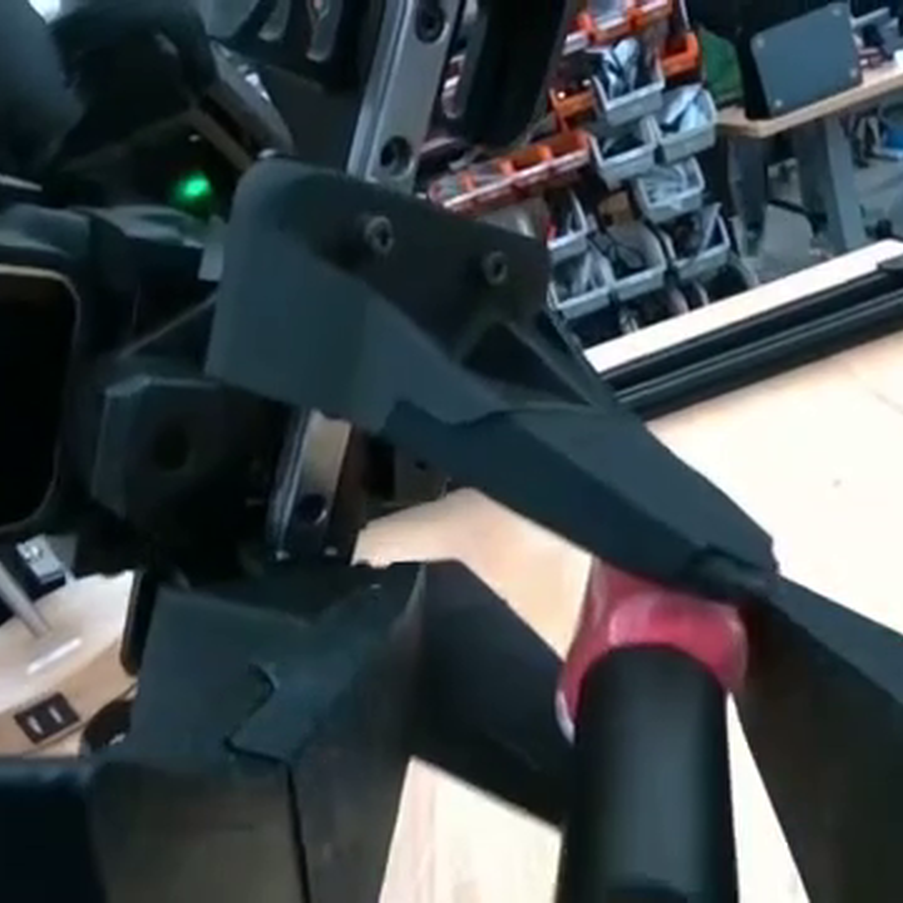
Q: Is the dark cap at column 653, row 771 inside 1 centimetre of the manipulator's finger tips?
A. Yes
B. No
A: B
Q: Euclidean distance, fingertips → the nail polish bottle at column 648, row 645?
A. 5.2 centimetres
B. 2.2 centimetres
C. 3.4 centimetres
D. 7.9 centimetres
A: B
